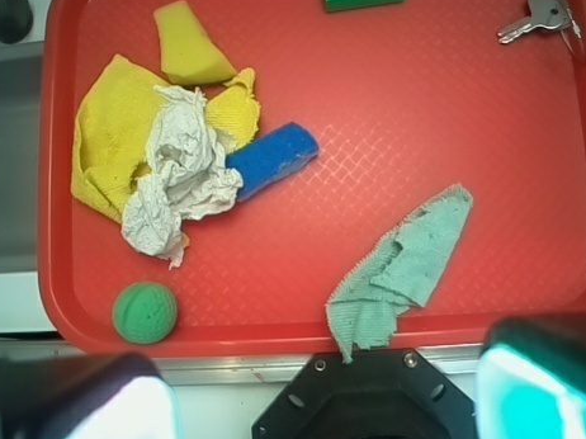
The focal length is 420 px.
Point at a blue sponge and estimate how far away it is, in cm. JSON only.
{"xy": [273, 155], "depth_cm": 29.6}
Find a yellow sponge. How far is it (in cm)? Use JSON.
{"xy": [188, 42], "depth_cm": 29.6}
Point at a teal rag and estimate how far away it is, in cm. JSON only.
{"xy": [409, 265], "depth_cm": 28.9}
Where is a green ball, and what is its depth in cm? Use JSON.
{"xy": [143, 311], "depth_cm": 27.3}
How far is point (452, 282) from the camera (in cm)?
30.4
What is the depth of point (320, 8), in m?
0.320
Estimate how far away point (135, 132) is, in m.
0.291
